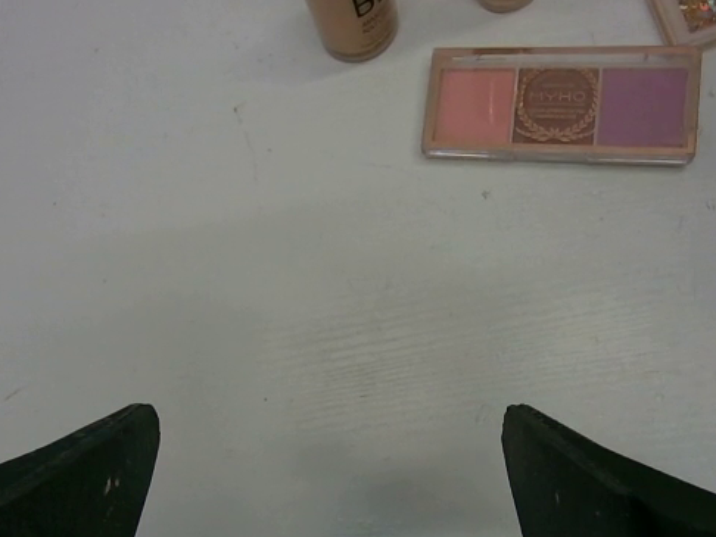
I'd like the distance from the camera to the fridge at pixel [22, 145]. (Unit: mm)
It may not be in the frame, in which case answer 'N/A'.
N/A

